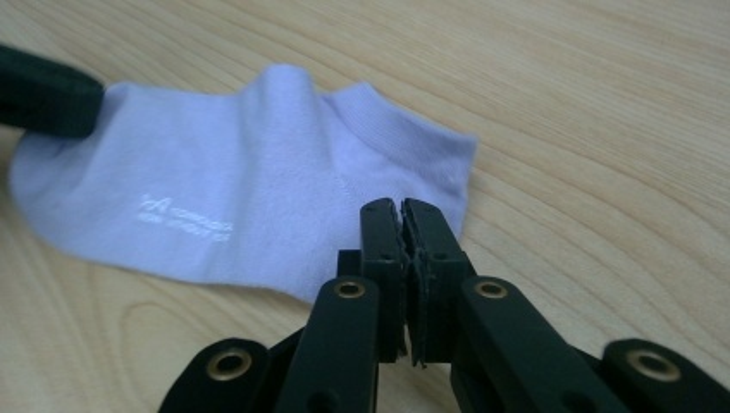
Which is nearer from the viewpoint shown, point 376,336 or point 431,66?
point 376,336

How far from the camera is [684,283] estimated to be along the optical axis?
0.337ft

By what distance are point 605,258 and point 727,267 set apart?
0.100ft

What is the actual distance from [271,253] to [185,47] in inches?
5.91

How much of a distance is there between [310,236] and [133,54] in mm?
169

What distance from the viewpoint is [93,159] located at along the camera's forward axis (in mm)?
138

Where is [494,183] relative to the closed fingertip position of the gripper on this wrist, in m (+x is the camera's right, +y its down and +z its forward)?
(0.035, -0.014, 0.013)

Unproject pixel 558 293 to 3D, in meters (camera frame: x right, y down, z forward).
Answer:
(0.055, 0.025, 0.106)

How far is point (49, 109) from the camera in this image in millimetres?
137

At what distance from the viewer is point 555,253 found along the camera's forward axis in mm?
112

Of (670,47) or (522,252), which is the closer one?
(522,252)

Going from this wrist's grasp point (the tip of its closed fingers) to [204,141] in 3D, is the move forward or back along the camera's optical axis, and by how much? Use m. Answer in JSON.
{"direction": "forward", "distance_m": 0.031}

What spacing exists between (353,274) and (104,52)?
0.21m

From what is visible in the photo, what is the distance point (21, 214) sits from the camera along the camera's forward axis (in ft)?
0.46

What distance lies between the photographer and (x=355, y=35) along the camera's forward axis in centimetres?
17.7

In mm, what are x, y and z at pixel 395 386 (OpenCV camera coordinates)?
(8, 48, 99)

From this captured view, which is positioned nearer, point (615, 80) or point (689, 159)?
point (689, 159)

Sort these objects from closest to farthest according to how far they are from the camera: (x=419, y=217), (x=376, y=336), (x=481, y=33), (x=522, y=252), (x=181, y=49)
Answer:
(x=376, y=336)
(x=419, y=217)
(x=522, y=252)
(x=481, y=33)
(x=181, y=49)

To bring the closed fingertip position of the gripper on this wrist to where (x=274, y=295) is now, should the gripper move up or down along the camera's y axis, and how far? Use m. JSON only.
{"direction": "down", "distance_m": 0.018}

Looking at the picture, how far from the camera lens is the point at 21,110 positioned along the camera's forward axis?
133 mm

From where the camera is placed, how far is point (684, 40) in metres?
0.15

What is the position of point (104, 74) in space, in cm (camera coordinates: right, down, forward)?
(-13.3, -6.7, 19.0)

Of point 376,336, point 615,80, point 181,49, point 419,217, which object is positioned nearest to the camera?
point 376,336

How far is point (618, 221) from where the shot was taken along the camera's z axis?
0.11 metres

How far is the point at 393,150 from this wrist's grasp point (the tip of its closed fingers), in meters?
0.02

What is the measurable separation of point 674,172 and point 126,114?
203 millimetres

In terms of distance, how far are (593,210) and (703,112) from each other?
59mm
